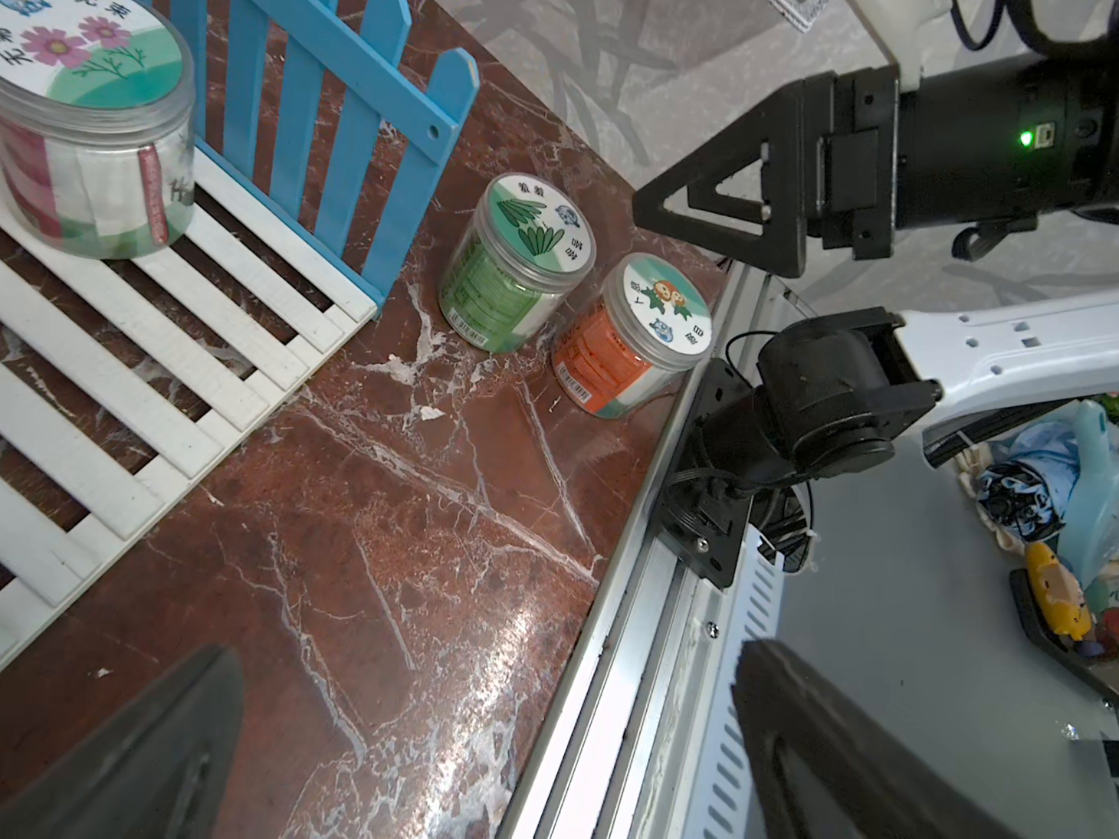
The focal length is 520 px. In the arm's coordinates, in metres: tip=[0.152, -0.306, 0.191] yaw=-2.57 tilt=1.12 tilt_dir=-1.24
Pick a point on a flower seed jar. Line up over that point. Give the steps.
Flower seed jar: pixel (73, 67)
Where the gripper would land: (311, 718)
Error right in the image: about -0.151 m
Error up in the image: about 0.203 m
Image right, in the arm's axes = (cos(yaw), sin(yaw)) = (cos(-2.57), sin(-2.57)) = (-0.841, -0.541)
Image up, in the arm's axes = (-sin(yaw), cos(yaw)) = (0.541, -0.841)
Move = error right * image right + error up * image up = -0.151 * (-0.841, -0.541) + 0.203 * (0.541, -0.841) = (0.237, -0.089) m
Target = tip + move = (0.152, -0.306) + (0.237, -0.089) = (0.389, -0.395) m
Length of the move = sqrt(0.237^2 + (-0.089)^2) = 0.253 m
Lined up before moving (within 0.02 m)? 0.253 >= 0.02, so no
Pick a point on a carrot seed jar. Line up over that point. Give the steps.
Carrot seed jar: pixel (636, 339)
Where the gripper would land: (311, 718)
Error right in the image: about 0.155 m
Error up in the image: about 0.194 m
Image right, in the arm's axes = (cos(yaw), sin(yaw)) = (cos(-2.57), sin(-2.57)) = (-0.841, -0.541)
Image up, in the arm's axes = (-sin(yaw), cos(yaw)) = (0.541, -0.841)
Move = error right * image right + error up * image up = 0.155 * (-0.841, -0.541) + 0.194 * (0.541, -0.841) = (-0.025, -0.247) m
Target = tip + move = (0.152, -0.306) + (-0.025, -0.247) = (0.127, -0.553) m
Length of the move = sqrt((-0.025)^2 + (-0.247)^2) = 0.248 m
Lined up before moving (within 0.02 m)? 0.248 >= 0.02, so no
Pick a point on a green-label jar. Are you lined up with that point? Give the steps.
Green-label jar: pixel (523, 256)
Where the gripper would land: (311, 718)
Error right in the image: about 0.069 m
Error up in the image: about 0.220 m
Image right, in the arm's axes = (cos(yaw), sin(yaw)) = (cos(-2.57), sin(-2.57)) = (-0.841, -0.541)
Image up, in the arm's axes = (-sin(yaw), cos(yaw)) = (0.541, -0.841)
Move = error right * image right + error up * image up = 0.069 * (-0.841, -0.541) + 0.220 * (0.541, -0.841) = (0.061, -0.222) m
Target = tip + move = (0.152, -0.306) + (0.061, -0.222) = (0.213, -0.528) m
Length of the move = sqrt(0.061^2 + (-0.222)^2) = 0.230 m
Lined up (within 0.02 m)? 0.230 >= 0.02, so no
